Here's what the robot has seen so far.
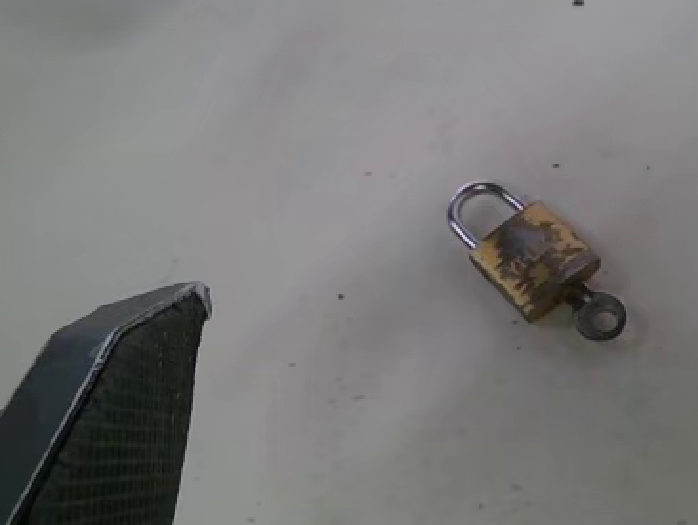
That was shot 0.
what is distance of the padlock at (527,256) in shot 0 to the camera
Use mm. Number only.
183

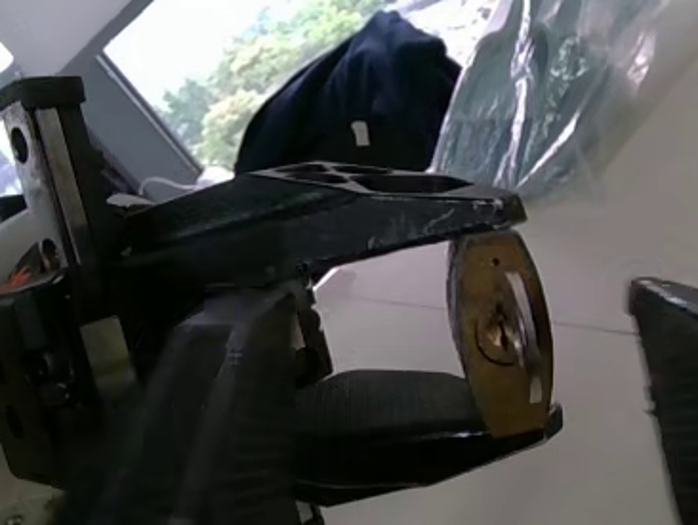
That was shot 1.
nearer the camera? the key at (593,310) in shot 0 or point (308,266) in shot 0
key at (593,310) in shot 0

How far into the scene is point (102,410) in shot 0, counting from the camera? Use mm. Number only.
70

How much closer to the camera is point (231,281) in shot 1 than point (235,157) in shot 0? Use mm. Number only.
114

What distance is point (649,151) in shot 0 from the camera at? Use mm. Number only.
193

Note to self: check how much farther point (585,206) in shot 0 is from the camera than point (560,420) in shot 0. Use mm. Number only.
27

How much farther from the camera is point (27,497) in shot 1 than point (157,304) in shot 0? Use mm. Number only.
49

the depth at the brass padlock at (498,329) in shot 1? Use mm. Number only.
107

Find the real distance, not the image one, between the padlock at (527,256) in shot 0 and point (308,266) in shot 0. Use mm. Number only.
60

